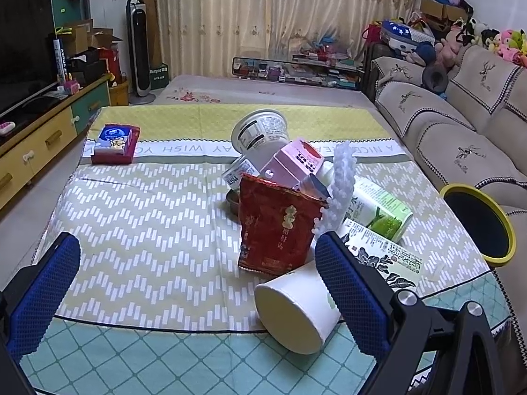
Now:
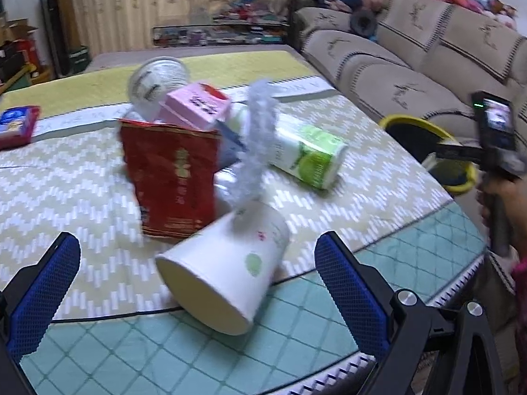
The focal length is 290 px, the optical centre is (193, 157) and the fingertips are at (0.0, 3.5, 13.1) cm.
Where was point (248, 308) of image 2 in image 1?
[325, 335]
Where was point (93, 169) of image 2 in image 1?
[195, 201]
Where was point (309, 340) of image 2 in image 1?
[357, 370]
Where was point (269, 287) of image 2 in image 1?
[334, 323]
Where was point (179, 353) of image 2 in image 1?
[256, 367]
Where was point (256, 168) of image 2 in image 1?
[333, 220]
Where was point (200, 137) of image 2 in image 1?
[310, 201]
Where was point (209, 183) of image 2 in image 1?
[306, 236]
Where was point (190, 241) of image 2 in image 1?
[282, 278]
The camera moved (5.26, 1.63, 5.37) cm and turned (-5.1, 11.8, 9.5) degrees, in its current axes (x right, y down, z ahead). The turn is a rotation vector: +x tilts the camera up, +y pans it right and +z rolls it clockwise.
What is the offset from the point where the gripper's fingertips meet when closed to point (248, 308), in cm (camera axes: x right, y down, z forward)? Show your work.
Same point in image 1: (325, 335)
Lens distortion: too large to triangulate
Depth by eye ≈ 16.4 cm
Right of the camera ≈ 3.5 cm
Down from the camera ≈ 9.6 cm
From the fingertips = (right, down, depth) - fingertips = (3.5, 9.6, 16.4) - (0.0, 3.5, 13.1) = (3.5, 6.1, 3.3) cm
Is that point where the fingertips would close? no
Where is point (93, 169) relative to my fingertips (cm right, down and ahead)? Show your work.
Same point in image 1: (195, 201)
Lens distortion: too large to triangulate
Depth by eye ≈ 35.5 cm
Right of the camera ≈ -12.8 cm
Down from the camera ≈ 1.6 cm
From the fingertips = (right, down, depth) - fingertips = (-12.8, 1.6, 35.5) - (0.0, 3.5, 13.1) = (-12.8, -1.9, 22.4) cm
Is that point where the fingertips would close? no
